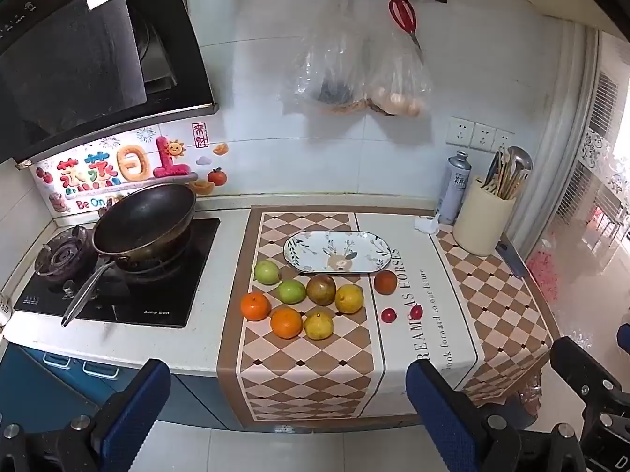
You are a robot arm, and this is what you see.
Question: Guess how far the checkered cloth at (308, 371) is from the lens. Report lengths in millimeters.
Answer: 525 mm

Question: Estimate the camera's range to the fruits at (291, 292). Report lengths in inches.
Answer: 24.1 in

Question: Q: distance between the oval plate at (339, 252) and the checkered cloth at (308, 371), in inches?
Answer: 13.2 in

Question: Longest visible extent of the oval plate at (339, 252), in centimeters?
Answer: 27.9 cm

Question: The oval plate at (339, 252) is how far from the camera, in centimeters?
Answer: 73.7 cm

